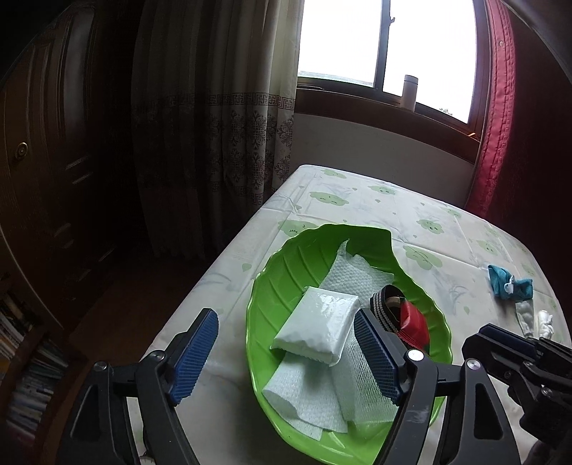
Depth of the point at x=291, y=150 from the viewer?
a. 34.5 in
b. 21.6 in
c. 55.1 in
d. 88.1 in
a. 34.5 in
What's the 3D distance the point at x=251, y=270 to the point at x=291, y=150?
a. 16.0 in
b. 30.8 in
b. 30.8 in
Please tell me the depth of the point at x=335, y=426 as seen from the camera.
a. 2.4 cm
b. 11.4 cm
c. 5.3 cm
b. 11.4 cm
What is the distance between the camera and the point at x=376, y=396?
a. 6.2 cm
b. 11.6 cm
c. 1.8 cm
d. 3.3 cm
b. 11.6 cm
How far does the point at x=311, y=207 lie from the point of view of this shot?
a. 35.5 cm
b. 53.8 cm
a. 35.5 cm
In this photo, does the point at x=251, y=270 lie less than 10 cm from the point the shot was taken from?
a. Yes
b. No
b. No
